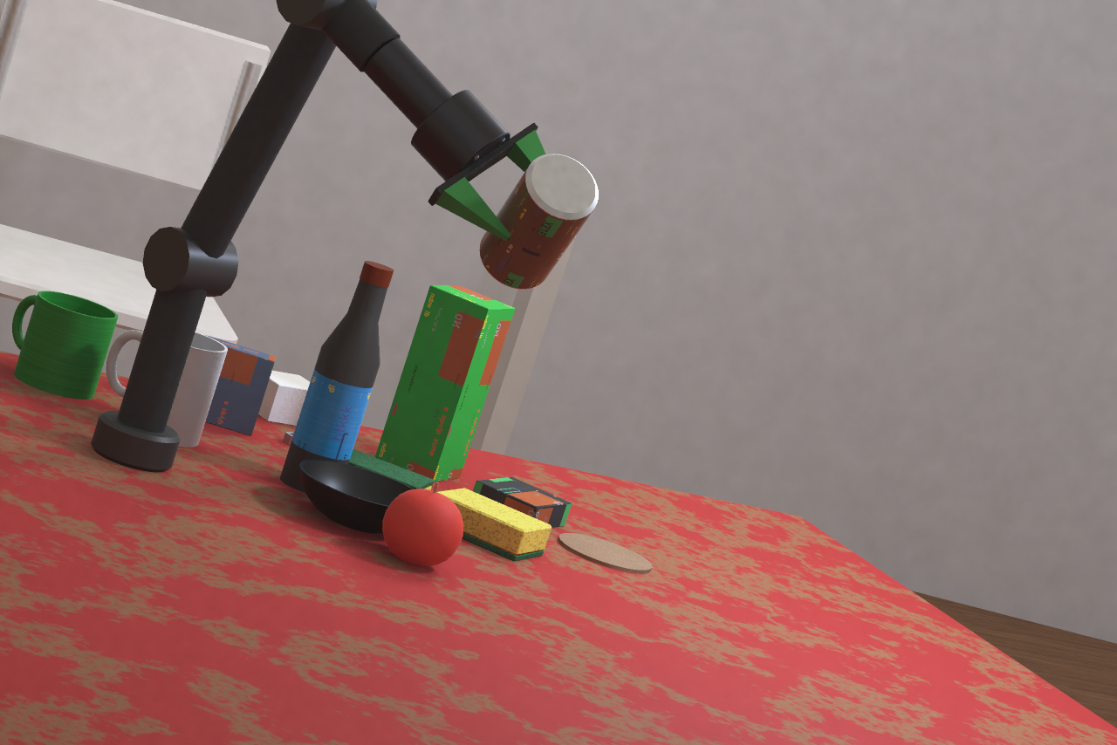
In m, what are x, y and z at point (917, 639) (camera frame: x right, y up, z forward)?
(0.377, -0.281, 3.323)

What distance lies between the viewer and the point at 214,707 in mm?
2342

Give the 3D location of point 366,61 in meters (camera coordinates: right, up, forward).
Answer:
(-0.166, 0.268, 2.728)

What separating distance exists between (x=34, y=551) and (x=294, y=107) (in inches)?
20.75

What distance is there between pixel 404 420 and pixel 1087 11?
11.783ft

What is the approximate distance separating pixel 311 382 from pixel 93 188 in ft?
10.422

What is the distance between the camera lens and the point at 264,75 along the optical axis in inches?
113.72

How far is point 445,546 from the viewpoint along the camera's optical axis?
292.3cm

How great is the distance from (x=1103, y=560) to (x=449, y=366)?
387.0 centimetres

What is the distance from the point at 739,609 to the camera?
3197 mm

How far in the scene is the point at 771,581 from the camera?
337.1 cm

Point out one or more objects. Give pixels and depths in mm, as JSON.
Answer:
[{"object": "box", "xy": [240, 388], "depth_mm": 3237}, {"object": "sponge", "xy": [499, 526], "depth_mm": 3090}]

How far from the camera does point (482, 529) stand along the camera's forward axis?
121.97 inches

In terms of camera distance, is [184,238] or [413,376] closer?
[184,238]

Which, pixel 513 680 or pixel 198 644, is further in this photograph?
pixel 513 680

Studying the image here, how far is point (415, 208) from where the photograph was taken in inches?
249.58

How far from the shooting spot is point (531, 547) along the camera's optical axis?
310.9 centimetres

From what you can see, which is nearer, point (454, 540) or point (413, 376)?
point (454, 540)
